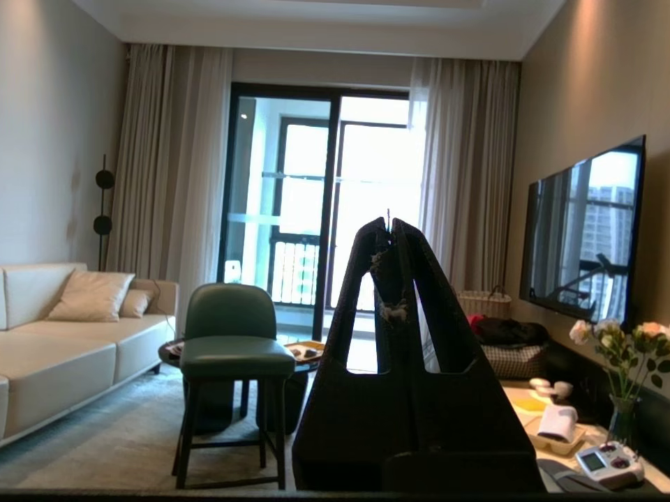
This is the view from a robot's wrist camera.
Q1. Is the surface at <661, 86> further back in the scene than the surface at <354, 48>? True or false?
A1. false

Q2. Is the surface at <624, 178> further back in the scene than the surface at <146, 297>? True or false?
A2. false

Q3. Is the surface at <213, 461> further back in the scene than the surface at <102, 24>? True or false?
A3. false

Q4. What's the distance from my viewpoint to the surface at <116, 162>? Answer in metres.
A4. 4.12

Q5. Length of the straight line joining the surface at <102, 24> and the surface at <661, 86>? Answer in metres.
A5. 3.95

